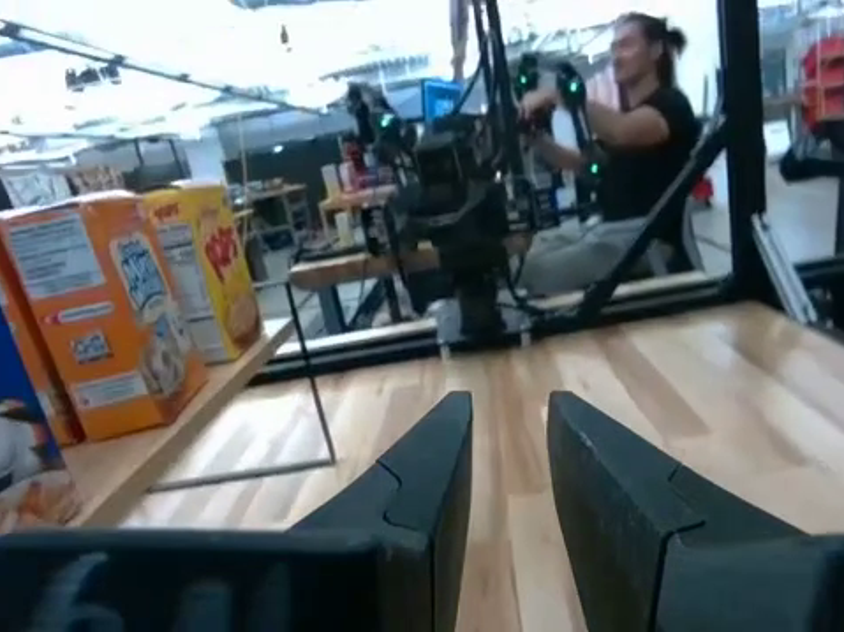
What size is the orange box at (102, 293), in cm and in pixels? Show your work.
Physical span ≈ 12.1 cm
Endpoints: (65, 203), (157, 424)
Span in the image = √((157 - 65)² + (424 - 203)²) = 239 px
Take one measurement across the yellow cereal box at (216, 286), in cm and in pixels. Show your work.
Physical span ≈ 12.5 cm
Endpoints: (179, 181), (239, 352)
Span in the image = √((239 - 179)² + (352 - 181)²) = 181 px
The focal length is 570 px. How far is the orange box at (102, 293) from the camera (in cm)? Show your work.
Depth = focal length × physical span / span in the image = 570 × 12.1 / 239 = 28.9 cm
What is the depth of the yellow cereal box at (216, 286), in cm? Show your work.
Depth = focal length × physical span / span in the image = 570 × 12.5 / 181 = 39.4 cm
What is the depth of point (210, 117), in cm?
457.7
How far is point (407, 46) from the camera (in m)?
4.711
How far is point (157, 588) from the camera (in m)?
0.036
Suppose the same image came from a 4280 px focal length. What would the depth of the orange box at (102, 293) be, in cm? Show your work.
Depth = focal length × physical span / span in the image = 4280 × 12.1 / 239 = 216.7 cm
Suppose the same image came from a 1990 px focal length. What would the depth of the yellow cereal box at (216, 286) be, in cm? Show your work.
Depth = focal length × physical span / span in the image = 1990 × 12.5 / 181 = 137.4 cm
